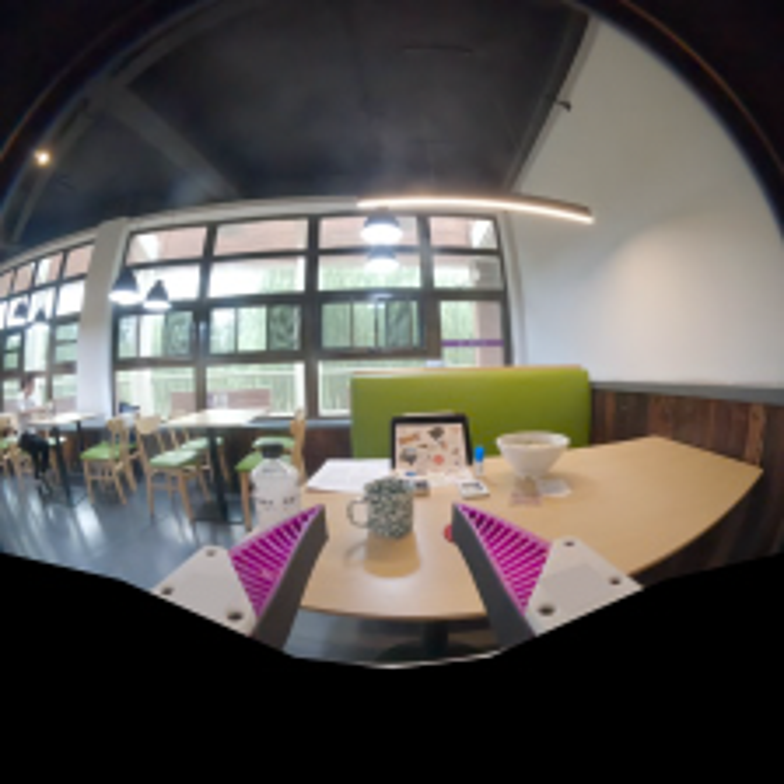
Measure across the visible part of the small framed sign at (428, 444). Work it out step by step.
Actual span ≈ 23.4 cm
Endpoints: (393, 444), (470, 444)
Apparent span = 470 - 393 = 77 px
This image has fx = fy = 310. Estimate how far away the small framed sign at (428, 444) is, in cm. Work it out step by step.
Depth = focal length · actual span / apparent span = 310 · 23.4 / 77 = 94.2 cm
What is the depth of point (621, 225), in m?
1.077
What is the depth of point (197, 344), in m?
2.723
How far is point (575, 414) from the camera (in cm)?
140.4
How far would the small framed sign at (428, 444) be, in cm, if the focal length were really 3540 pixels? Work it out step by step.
Depth = focal length · actual span / apparent span = 3540 · 23.4 / 77 = 1075.8 cm
